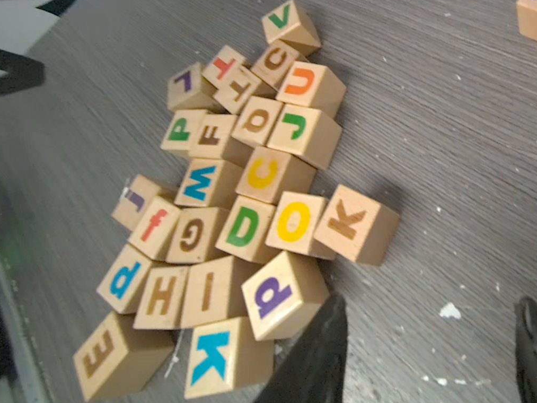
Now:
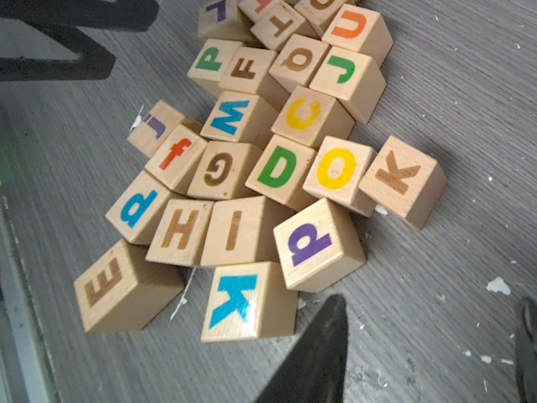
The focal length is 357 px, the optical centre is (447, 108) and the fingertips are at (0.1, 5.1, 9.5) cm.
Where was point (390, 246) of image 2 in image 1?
[353, 285]
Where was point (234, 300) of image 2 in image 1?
[211, 357]
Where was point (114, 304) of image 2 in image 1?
[109, 373]
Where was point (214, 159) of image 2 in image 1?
[188, 225]
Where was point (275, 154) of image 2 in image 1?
[240, 214]
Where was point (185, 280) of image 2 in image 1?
[175, 339]
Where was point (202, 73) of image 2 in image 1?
[174, 144]
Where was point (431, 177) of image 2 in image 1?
[377, 220]
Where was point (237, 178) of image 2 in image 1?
[208, 242]
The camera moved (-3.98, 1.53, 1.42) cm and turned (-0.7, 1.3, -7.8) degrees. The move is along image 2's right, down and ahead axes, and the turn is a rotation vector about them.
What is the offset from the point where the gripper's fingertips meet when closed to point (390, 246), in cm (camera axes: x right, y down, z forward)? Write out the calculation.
In image 1: (353, 285)
Lens distortion: small
With the camera's turn undone = (353, 285) rotated by (0.7, -1.3, 7.8) degrees = (322, 266)
Parallax in x = 322 - 390 = -68 px
Pixels from centre = 322 - 447 = -125 px
Depth = (focal length * move right - pixels from centre * move ahead) / parallax = (357 * (-3.98) - (-125) * 1.42) / (-68) = (-1420.86 - (-177.5)) / (-68) = -1243.36 / (-68) = 18.3 cm
Right of the camera: about -2.9 cm
Down from the camera: about 6.6 cm
From the fingertips = (right, down, depth) - fingertips = (-2.9, 6.6, 18.3) - (0.1, 5.1, 9.5) = (-3.0, 1.5, 8.8) cm
Between the fingers? no
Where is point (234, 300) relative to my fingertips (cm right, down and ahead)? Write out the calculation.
In image 1: (211, 357)
Lens distortion: small
With the camera's turn undone = (211, 357) rotated by (0.7, -1.3, 7.8) degrees = (169, 320)
Parallax in x = 169 - 234 = -65 px
Pixels from centre = 169 - 447 = -278 px
Depth = (focal length * move right - pixels from centre * move ahead) / parallax = (357 * (-3.98) - (-278) * 1.42) / (-65) = (-1420.86 - (-394.76)) / (-65) = -1026.1 / (-65) = 15.8 cm
Right of the camera: about -9.5 cm
Down from the camera: about 8.0 cm
From the fingertips = (right, down, depth) - fingertips = (-9.5, 8.0, 15.8) - (0.1, 5.1, 9.5) = (-9.6, 2.9, 6.3) cm
Between the fingers? no
